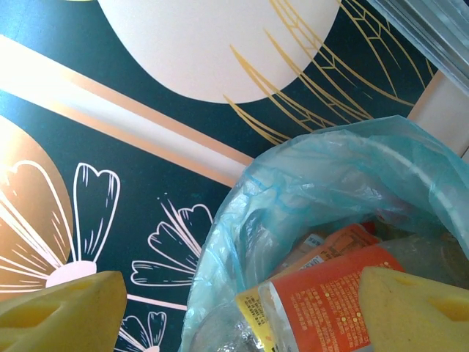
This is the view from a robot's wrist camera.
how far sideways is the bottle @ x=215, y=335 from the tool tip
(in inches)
left by 0.7
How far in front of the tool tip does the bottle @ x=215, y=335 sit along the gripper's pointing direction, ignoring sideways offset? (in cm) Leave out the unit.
8.0
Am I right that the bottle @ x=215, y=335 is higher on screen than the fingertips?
no
